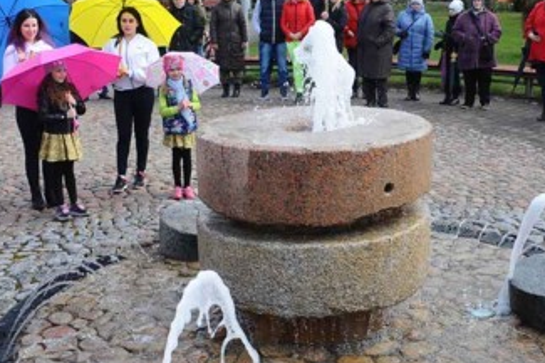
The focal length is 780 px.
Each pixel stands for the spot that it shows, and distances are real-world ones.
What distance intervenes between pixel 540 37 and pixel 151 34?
614 cm

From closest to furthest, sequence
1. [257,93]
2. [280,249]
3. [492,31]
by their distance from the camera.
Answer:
[280,249] → [492,31] → [257,93]

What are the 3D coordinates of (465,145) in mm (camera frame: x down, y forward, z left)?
(-493, 10533, -2641)

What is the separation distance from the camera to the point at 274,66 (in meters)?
17.2

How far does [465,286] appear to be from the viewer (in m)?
5.73

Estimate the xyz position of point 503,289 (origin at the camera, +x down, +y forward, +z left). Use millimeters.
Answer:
(743, 5302, -1591)

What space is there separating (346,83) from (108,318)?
2246 mm

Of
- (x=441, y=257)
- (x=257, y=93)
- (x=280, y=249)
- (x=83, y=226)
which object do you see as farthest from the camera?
(x=257, y=93)

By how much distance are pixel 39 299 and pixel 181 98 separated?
2.76 m

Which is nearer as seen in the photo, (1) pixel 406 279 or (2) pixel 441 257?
(1) pixel 406 279

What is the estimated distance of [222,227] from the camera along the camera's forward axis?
182 inches

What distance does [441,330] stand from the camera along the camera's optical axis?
5024mm

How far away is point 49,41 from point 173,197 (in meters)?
2.01

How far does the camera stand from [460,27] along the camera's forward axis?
1282 centimetres

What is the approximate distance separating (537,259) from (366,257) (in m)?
1.75

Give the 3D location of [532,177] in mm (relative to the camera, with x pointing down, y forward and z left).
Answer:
(-47, 8763, -2977)

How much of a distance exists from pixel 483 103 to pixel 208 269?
9.89 metres

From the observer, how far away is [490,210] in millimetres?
7555

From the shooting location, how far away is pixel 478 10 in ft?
42.0

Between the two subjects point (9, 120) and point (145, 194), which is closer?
point (145, 194)

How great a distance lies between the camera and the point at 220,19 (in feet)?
48.5

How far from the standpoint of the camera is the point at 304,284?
14.1 ft

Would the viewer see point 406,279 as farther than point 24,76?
No
